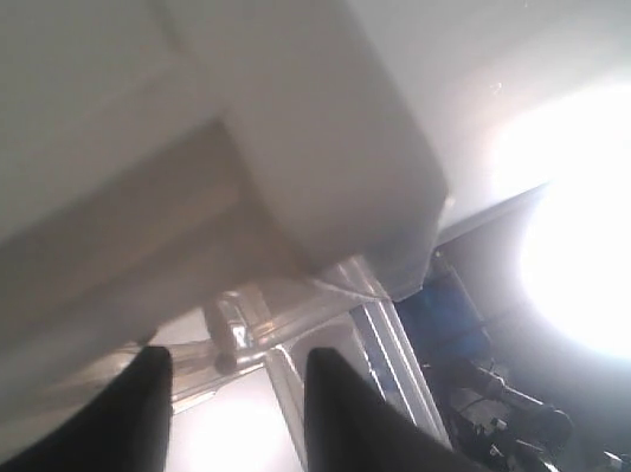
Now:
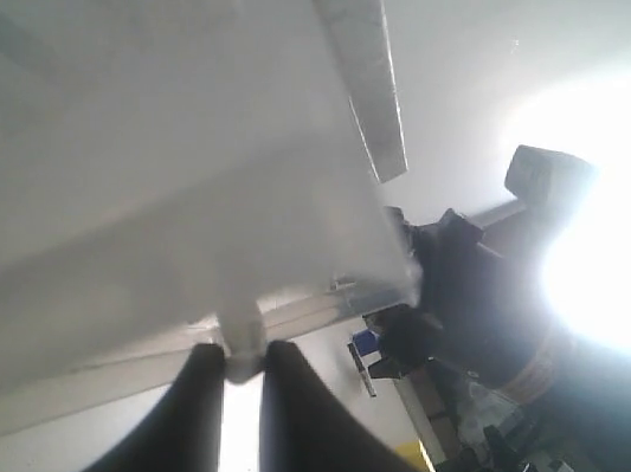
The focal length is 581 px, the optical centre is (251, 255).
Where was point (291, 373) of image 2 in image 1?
on the gripper
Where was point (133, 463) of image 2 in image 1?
on the gripper
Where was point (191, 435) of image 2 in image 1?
on the gripper
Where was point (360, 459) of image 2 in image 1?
on the gripper
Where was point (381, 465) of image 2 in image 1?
on the gripper
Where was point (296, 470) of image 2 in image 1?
on the gripper
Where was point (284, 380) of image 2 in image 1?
on the gripper
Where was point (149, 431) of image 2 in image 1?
on the gripper
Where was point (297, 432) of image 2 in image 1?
on the gripper
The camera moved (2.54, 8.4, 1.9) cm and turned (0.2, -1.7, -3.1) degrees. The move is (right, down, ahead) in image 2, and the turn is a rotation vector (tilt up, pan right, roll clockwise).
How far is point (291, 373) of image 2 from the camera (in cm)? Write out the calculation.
Match in image 1: it moves with the camera, so can't triangulate
Depth by eye ≈ 10.3 cm
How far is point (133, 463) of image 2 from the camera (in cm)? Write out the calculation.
Match in image 1: it moves with the camera, so can't triangulate
Depth by eye ≈ 7.2 cm
